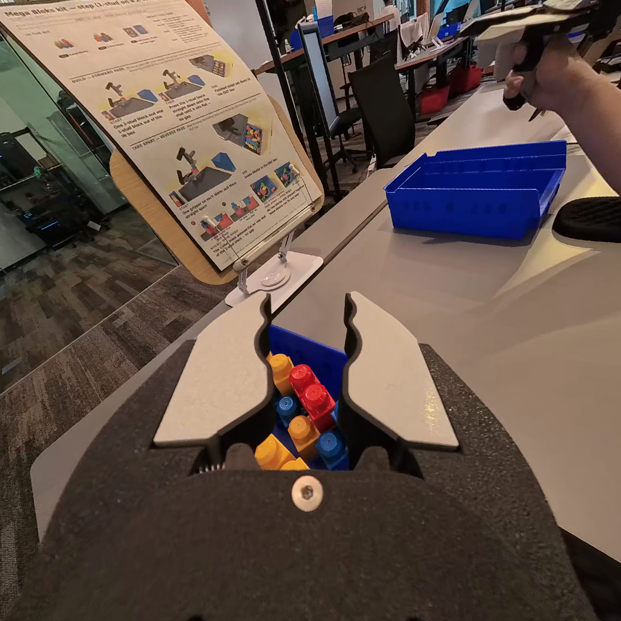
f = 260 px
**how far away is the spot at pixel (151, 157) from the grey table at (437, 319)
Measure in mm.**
My estimate is 498 mm.

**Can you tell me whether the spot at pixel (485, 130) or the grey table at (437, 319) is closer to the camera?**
The grey table at (437, 319) is nearer the lens.

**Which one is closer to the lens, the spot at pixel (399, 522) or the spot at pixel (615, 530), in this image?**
The spot at pixel (399, 522) is closer to the camera.

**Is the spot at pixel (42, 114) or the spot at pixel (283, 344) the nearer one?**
The spot at pixel (283, 344) is in front.

